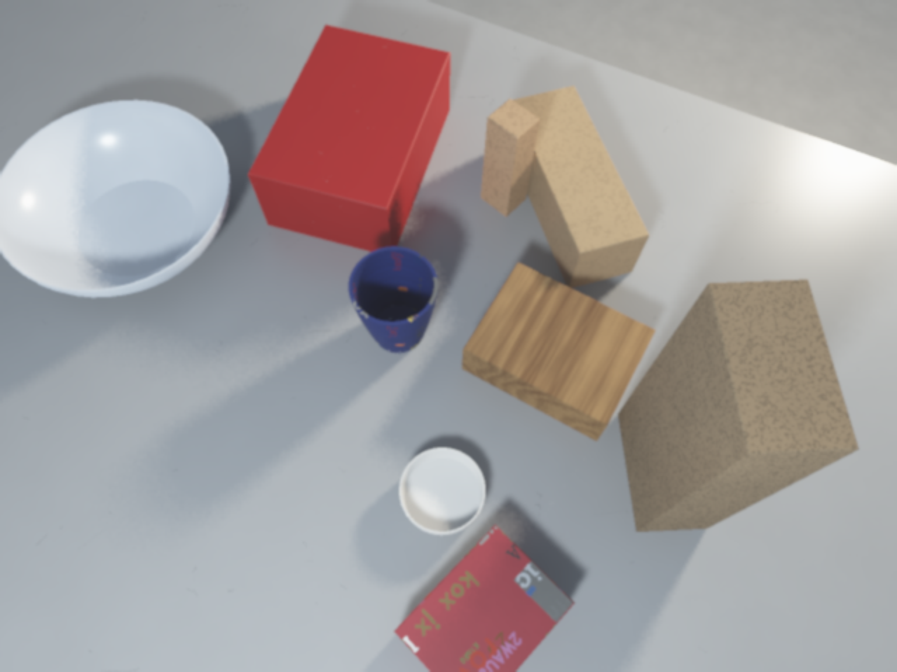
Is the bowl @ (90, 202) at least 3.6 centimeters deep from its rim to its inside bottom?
yes
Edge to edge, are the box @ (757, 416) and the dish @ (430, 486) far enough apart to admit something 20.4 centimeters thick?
no
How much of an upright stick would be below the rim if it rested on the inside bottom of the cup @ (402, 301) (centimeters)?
6.6 centimeters
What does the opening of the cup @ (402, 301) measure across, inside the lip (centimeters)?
5.7 centimeters
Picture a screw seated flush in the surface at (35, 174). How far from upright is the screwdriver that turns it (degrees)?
57 degrees
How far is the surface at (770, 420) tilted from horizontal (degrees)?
0 degrees
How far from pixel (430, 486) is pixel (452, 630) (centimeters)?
10.1 centimeters
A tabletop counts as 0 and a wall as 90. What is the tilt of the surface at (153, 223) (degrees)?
0 degrees
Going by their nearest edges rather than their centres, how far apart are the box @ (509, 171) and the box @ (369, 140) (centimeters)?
5.3 centimeters
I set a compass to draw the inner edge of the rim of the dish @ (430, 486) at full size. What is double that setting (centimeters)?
5.6 centimeters
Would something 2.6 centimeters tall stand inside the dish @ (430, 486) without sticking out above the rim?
no
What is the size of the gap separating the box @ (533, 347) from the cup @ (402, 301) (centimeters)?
3.1 centimeters
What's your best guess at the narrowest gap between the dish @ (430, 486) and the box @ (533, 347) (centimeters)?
6.1 centimeters
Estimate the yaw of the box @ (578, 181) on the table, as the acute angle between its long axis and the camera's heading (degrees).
18 degrees
